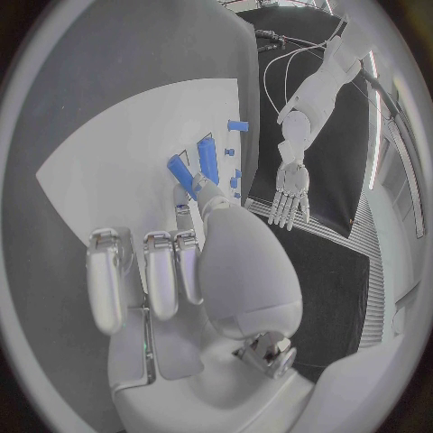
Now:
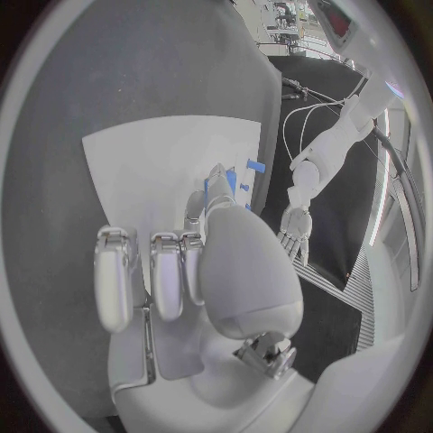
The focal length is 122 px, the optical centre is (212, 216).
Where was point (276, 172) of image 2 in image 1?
[264, 129]
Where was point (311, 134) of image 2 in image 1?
[295, 82]
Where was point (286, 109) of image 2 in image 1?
[264, 61]
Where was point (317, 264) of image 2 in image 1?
[320, 215]
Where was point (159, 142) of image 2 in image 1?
[112, 137]
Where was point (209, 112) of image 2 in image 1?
[168, 80]
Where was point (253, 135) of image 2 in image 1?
[230, 94]
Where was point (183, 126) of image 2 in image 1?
[138, 107]
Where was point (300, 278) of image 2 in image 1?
[304, 231]
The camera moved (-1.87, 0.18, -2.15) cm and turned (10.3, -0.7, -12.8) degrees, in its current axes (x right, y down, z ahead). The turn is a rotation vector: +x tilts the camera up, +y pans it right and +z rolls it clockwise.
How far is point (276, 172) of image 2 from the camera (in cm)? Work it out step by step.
Same point in image 1: (264, 129)
Lens distortion: too large to triangulate
Depth by eye ≈ 75.9 cm
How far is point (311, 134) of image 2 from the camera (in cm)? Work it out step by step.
Same point in image 1: (295, 82)
Lens distortion: too large to triangulate
Depth by eye ≈ 55.5 cm
